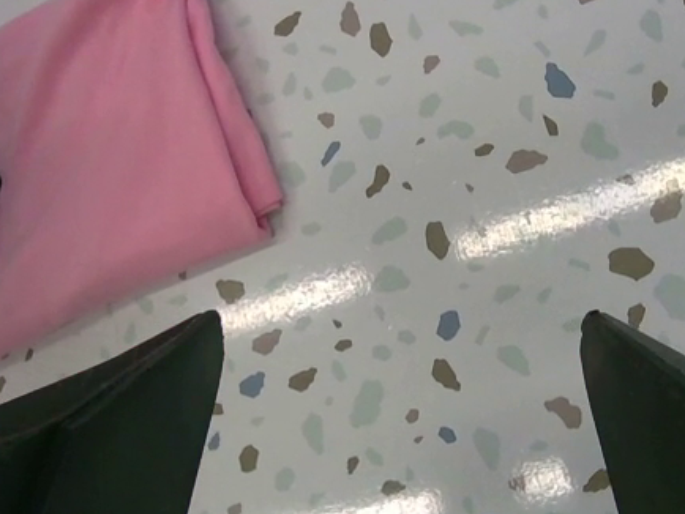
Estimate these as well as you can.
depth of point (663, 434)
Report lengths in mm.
approx. 97 mm

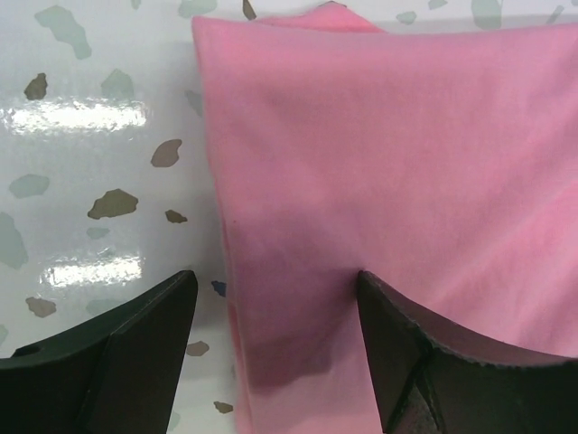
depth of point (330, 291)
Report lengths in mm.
approx. 143 mm

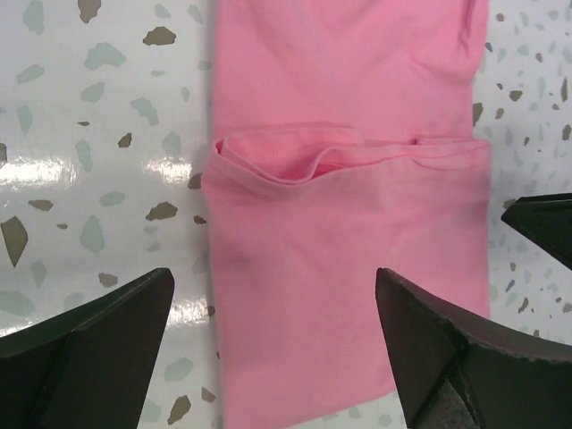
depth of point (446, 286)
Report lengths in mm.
approx. 308 mm

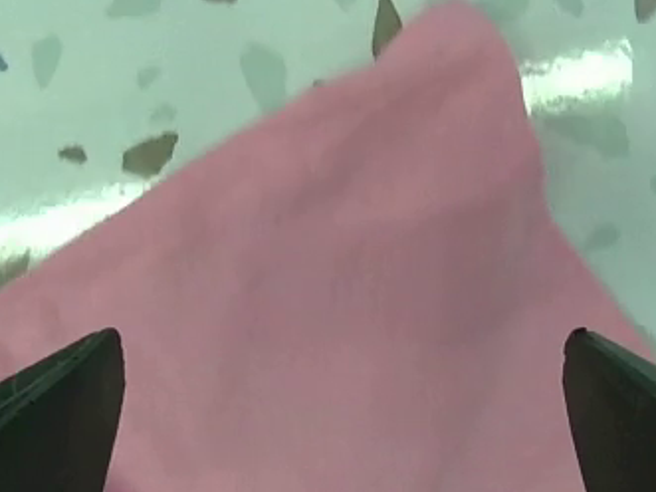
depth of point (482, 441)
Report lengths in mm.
approx. 234 mm

